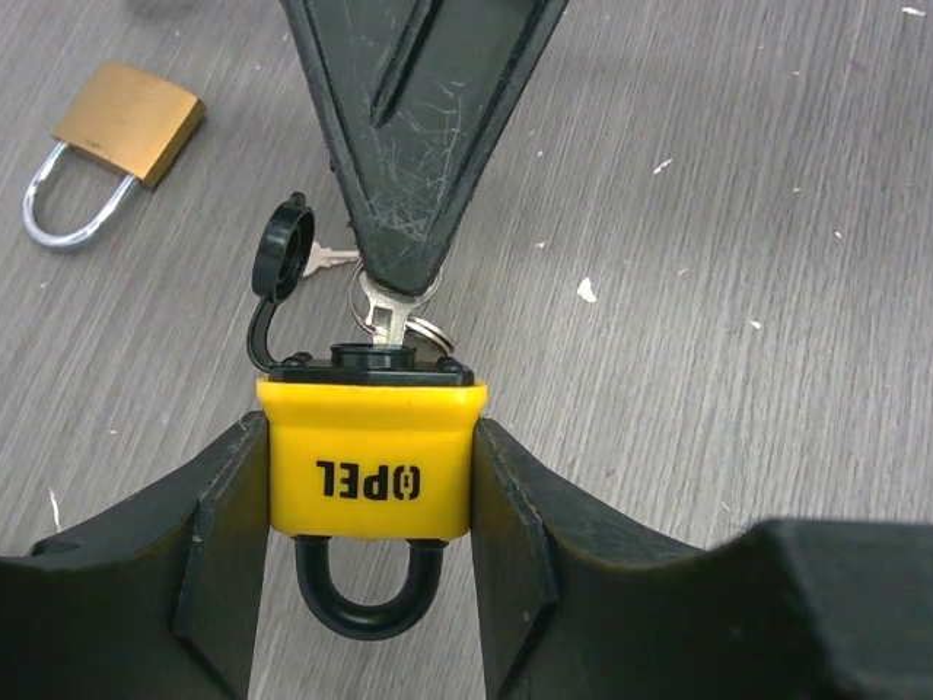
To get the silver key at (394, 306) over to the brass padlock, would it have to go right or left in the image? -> left
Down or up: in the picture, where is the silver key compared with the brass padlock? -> down
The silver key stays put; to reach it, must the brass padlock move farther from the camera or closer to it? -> closer
